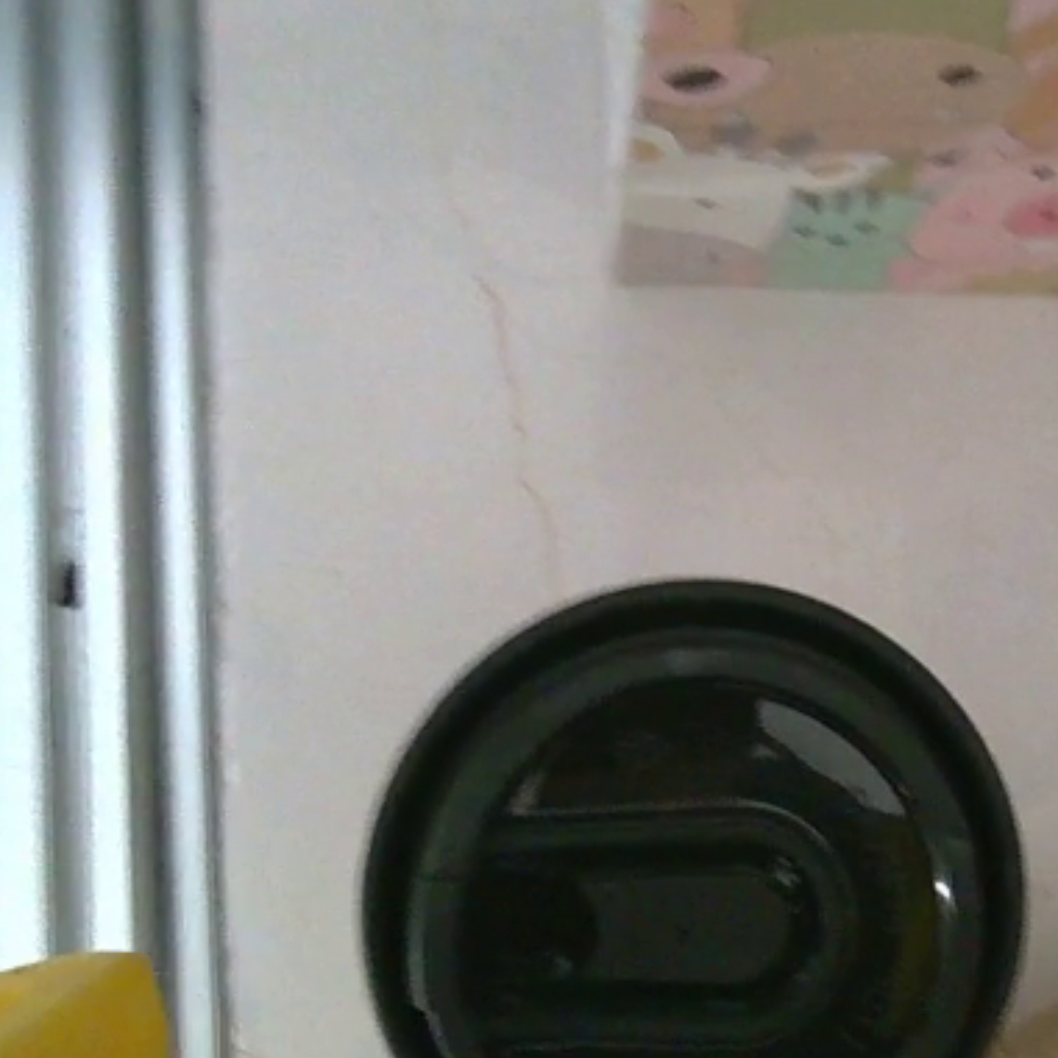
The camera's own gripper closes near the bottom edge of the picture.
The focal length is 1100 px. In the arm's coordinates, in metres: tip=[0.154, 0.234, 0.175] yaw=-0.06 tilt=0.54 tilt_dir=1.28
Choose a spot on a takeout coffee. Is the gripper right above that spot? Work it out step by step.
Takeout coffee: at (689, 897)
Spot straight below the gripper: (647, 901)
Error right in the image ≈ 0.005 m
Error up in the image ≈ 0.000 m
Image right, in the arm's axes = (cos(yaw), sin(yaw)) = (cos(-0.06), sin(-0.06)) = (0.998, -0.060)
Image up, in the arm's axes = (-sin(yaw), cos(yaw)) = (0.060, 0.998)
Move = error right × image right + error up × image up = 0.005 × (0.998, -0.060) + 0.000 × (0.060, 0.998) = (0.005, 0.000) m
Target = tip + move = (0.154, 0.234) + (0.005, 0.000) = (0.159, 0.234) m
Length of the move = √(0.005² + 0.000²) = 0.005 m
Lined up (within 0.02 m)? 0.005 < 0.02, so yes
